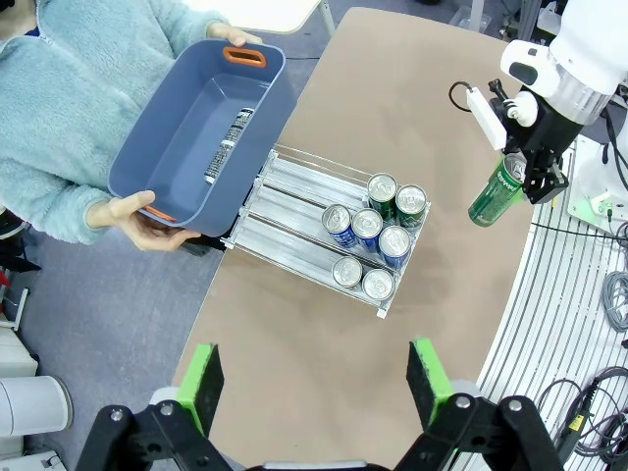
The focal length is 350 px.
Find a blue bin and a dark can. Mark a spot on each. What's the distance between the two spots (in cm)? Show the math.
Blue bin: at (217, 78), depth ≈ 61.7 cm
Dark can: at (367, 225), depth ≈ 56.8 cm
Gap in the image plane ≈ 39.5 cm
Depth gap = 61.7 - 56.8 = 4.9 cm
Straight-line distance = √(gap in the image plane² + depth gap²) = √(39.5² + 4.9²) = 39.8 cm
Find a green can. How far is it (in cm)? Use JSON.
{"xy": [492, 203], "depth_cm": 47.6}
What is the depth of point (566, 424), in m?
0.612
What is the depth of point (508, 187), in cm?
43.2
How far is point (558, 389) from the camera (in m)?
0.650
